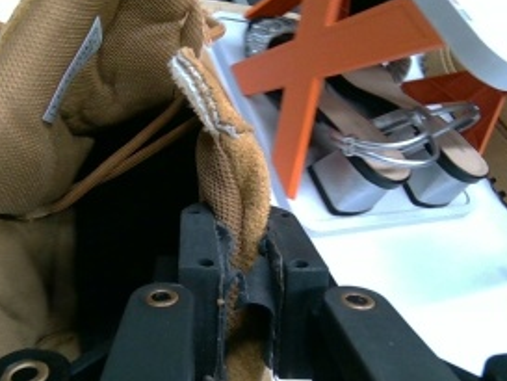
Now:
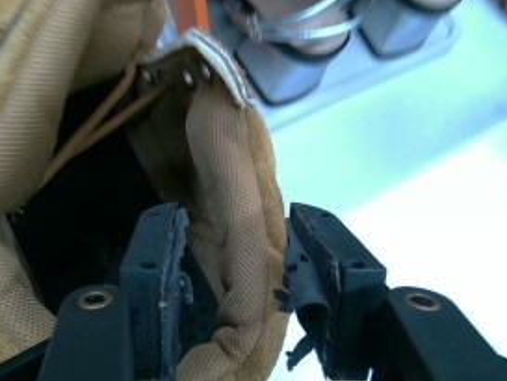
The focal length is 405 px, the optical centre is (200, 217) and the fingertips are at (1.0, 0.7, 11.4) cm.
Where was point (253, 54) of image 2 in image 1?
[328, 166]
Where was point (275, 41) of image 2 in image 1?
[359, 157]
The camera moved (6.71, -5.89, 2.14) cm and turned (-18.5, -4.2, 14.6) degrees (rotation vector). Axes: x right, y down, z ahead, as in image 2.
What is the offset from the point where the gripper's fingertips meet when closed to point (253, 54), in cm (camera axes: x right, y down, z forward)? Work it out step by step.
Same point in image 1: (328, 166)
Lens distortion: small
Without the rotation = (328, 166) rotated by (18.5, 4.2, -14.6) degrees = (341, -21)
Parallax in x = 341 − 253 = 88 px
Pixels from centre = 341 − 200 = 141 px
Depth = (focal length × move right − pixels from centre × move ahead) / parallax = (405 × 6.71 − 141 × 2.14) / 88 = (2717.55 − 301.74) / 88 = 2415.81 / 88 = 27.5 cm
Right of the camera = (x − centre x) × depth / focal length = (253 − 200) × 27.5 / 405 = 3.6 cm
Down from the camera = (y − centre y) × depth / focal length = (54 − 217) × 27.5 / 405 = -11.1 cm
From the fingertips = (right, down, depth) − fingertips = (3.6, -11.1, 27.5) − (1.0, 0.7, 11.4) = (2.6, -11.8, 16.1) cm
If I closed now, would that point be between the fingertips? no
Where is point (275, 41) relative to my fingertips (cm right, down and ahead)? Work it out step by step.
Same point in image 1: (359, 157)
Lens distortion: small
Without the rotation = (359, 157) rotated by (18.5, 4.2, -14.6) degrees = (375, -43)
Parallax in x = 375 − 275 = 100 px
Pixels from centre = 375 − 200 = 175 px
Depth = (focal length × move right − pixels from centre × move ahead) / parallax = (405 × 6.71 − 175 × 2.14) / 100 = (2717.55 − 374.5) / 100 = 2343.05 / 100 = 23.4 cm
Right of the camera = (x − centre x) × depth / focal length = (275 − 200) × 23.4 / 405 = 4.3 cm
Down from the camera = (y − centre y) × depth / focal length = (41 − 217) × 23.4 / 405 = -10.2 cm
From the fingertips = (right, down, depth) − fingertips = (4.3, -10.2, 23.4) − (1.0, 0.7, 11.4) = (3.3, -10.9, 12.0) cm
If I closed now, would that point be between the fingertips? no
